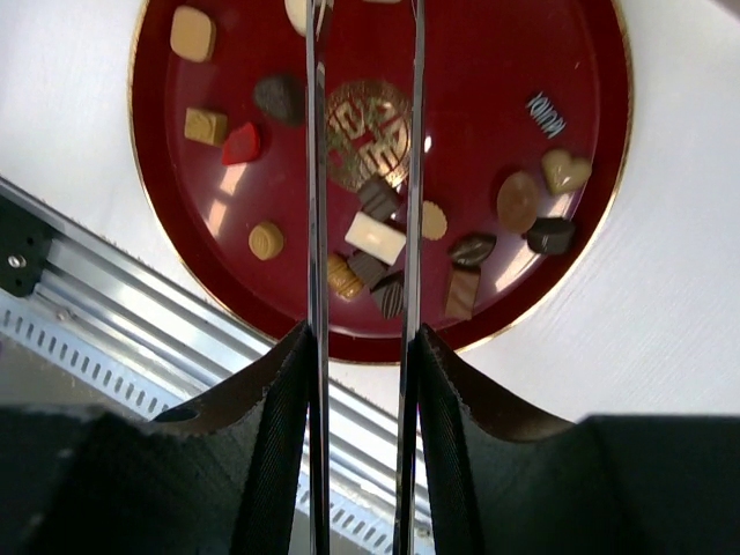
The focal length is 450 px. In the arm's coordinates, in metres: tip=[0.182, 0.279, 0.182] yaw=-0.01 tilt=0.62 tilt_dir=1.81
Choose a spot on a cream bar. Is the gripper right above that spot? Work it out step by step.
Cream bar: pixel (376, 237)
Spot straight below the gripper: (407, 244)
Error right in the picture ~ -0.020 m
Error up in the picture ~ 0.004 m
Picture right, in the arm's axes = (cos(yaw), sin(yaw)) = (cos(-0.01), sin(-0.01)) = (1.000, -0.010)
Picture up, in the arm's axes = (-sin(yaw), cos(yaw)) = (0.010, 1.000)
Move = error right * picture right + error up * picture up = -0.020 * (1.000, -0.010) + 0.004 * (0.010, 1.000) = (-0.020, 0.004) m
Target = tip + move = (0.182, 0.279) + (-0.020, 0.004) = (0.162, 0.283) m
Distance to move = sqrt((-0.020)**2 + 0.004**2) = 0.02040 m
Lined up (within 0.02 m)? 0.02040 >= 0.02, so no
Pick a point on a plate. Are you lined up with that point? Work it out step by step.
Plate: pixel (486, 116)
Spot straight below the gripper: (407, 244)
Error right in the picture ~ 0.044 m
Error up in the picture ~ 0.078 m
Picture right, in the arm's axes = (cos(yaw), sin(yaw)) = (cos(-0.01), sin(-0.01)) = (1.000, -0.010)
Picture up, in the arm's axes = (-sin(yaw), cos(yaw)) = (0.010, 1.000)
Move = error right * picture right + error up * picture up = 0.044 * (1.000, -0.010) + 0.078 * (0.010, 1.000) = (0.045, 0.078) m
Target = tip + move = (0.182, 0.279) + (0.045, 0.078) = (0.227, 0.357) m
Distance to move = sqrt(0.045**2 + 0.078**2) = 0.090 m
Lined up (within 0.02 m)? 0.090 >= 0.02, so no
